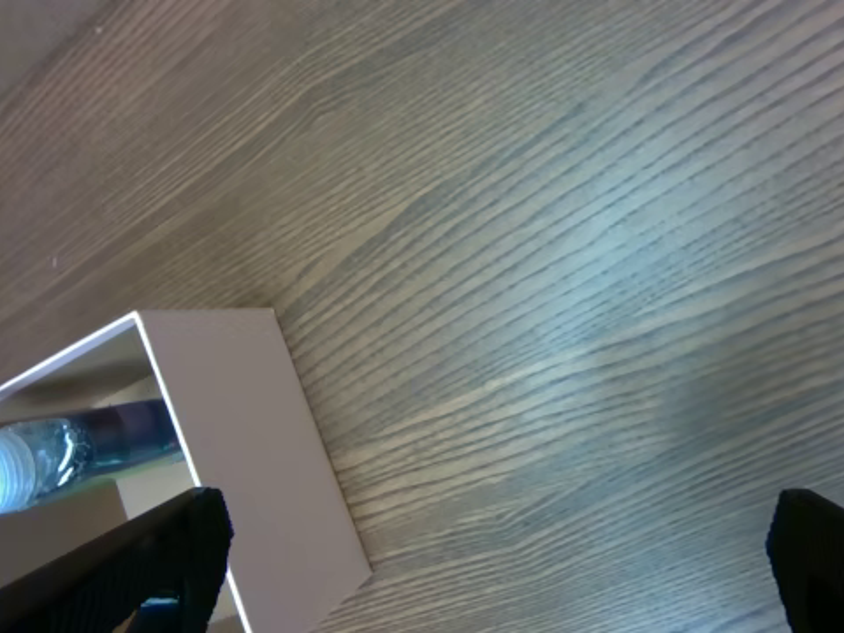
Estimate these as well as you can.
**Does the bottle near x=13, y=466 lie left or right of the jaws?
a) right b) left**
b) left

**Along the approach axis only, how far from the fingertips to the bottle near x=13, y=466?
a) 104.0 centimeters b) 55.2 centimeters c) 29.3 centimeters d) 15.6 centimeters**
d) 15.6 centimeters

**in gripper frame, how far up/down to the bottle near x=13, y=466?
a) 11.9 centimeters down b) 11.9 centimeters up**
a) 11.9 centimeters down

